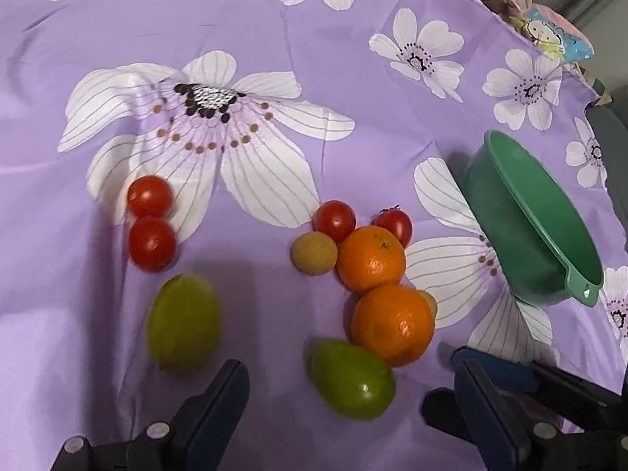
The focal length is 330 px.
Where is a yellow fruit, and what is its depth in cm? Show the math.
Location: (313, 252)
Edge pixels: (290, 253), (337, 253)
Span in the image = 337 − 290 = 47 px
Physical span ≈ 2.7 cm
Distance from the camera = focal length × physical span ÷ span in the image = 330 × 2.7 ÷ 47 = 19.0 cm
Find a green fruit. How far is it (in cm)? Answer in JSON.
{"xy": [357, 383], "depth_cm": 14.1}
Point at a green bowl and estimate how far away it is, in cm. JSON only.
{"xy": [542, 243], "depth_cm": 22.5}
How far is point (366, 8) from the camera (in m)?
0.430
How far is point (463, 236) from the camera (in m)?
0.258
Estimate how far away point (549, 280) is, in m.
0.240
